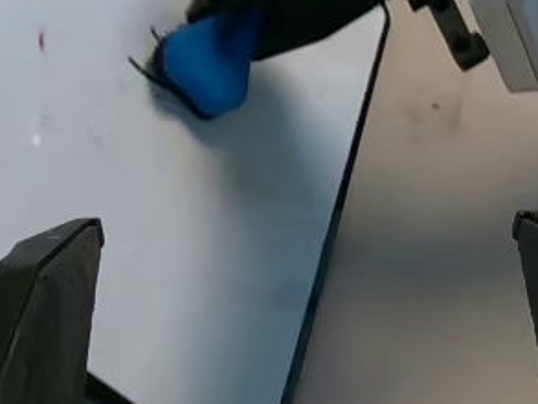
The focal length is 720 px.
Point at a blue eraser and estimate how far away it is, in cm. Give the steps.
Location: (204, 57)
Endpoints: (203, 21), (232, 108)
Size in pixels = √((232 - 203)² + (108 - 21)²) = 92 px
Real size ≈ 3.2 cm
Distance = focal length × real size / size in pixels = 720 × 3.2 / 92 = 25.0 cm
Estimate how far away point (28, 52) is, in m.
0.21
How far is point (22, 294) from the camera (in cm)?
9.3
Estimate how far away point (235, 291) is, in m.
0.24
